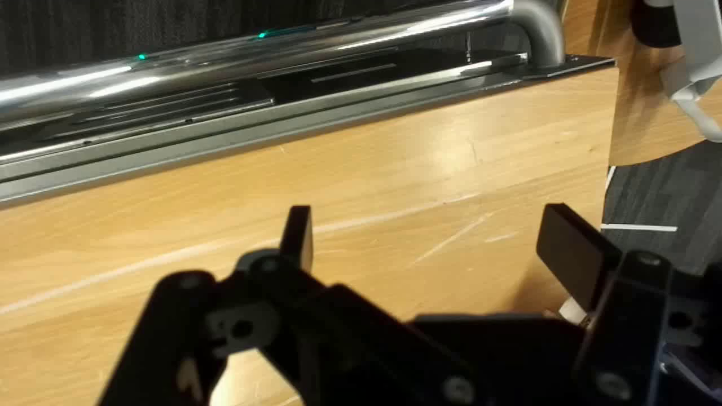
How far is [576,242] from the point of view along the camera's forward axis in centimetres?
13.6

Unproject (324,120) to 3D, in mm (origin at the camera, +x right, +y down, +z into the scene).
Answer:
(-26, -58, 287)

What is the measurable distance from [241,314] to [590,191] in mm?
340

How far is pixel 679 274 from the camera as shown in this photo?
0.383 ft

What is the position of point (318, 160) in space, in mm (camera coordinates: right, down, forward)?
(-30, -31, 288)

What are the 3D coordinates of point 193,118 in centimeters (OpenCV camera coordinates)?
(-11.1, -5.7, 27.4)

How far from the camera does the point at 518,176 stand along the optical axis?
1.092 ft

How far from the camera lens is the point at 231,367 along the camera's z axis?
319 millimetres

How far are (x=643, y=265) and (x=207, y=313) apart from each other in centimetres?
11.4

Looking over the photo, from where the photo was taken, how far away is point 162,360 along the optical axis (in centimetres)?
7.9

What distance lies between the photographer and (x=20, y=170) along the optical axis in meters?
0.251

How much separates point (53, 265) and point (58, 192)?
51mm

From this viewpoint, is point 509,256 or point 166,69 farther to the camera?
point 509,256

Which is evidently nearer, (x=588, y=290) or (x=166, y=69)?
(x=588, y=290)

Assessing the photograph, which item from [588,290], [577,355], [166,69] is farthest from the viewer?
[166,69]

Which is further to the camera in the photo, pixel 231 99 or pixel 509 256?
pixel 509 256

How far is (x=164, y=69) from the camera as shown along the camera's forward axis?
0.259 meters

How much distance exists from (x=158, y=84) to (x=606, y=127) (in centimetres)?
34.1

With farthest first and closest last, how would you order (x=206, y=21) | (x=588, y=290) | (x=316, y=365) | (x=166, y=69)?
(x=206, y=21) → (x=166, y=69) → (x=588, y=290) → (x=316, y=365)

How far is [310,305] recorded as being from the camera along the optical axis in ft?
0.293

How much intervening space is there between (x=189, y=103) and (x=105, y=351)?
185 mm

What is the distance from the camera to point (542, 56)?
331 mm

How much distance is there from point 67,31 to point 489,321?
1035 mm
